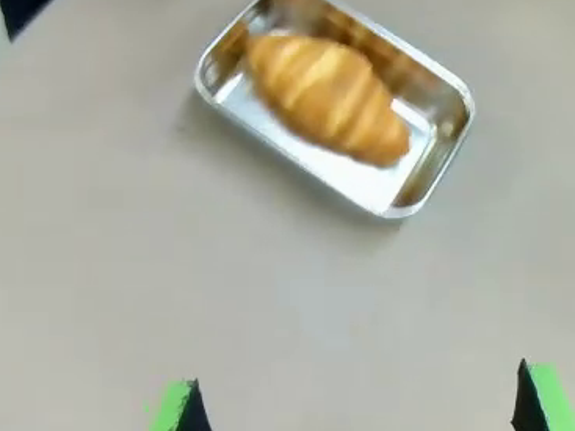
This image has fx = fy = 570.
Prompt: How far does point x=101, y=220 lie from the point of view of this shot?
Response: 15.6 inches

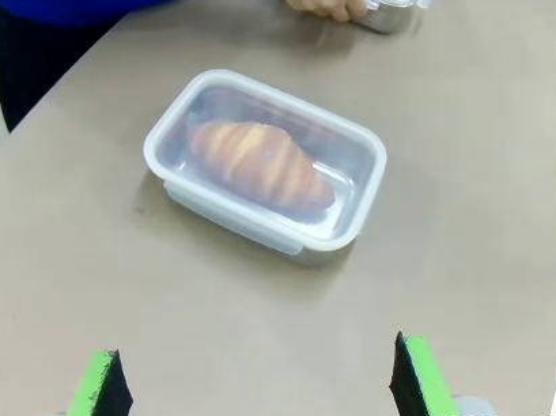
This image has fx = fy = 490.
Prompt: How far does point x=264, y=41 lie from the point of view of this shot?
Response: 22.3 inches

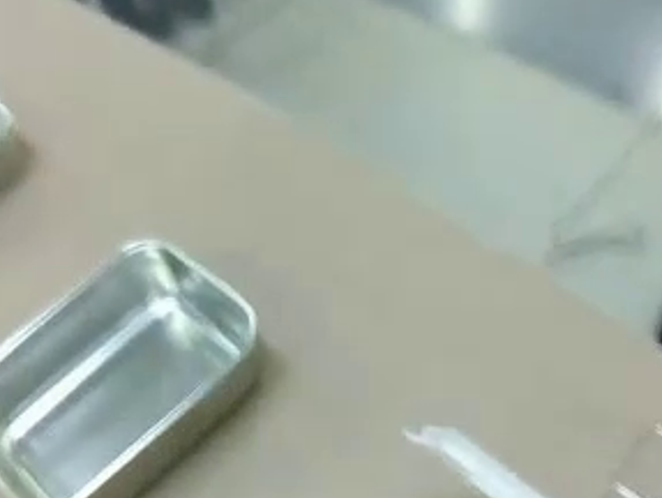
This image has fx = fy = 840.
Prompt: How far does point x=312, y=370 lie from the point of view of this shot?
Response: 21.2 inches

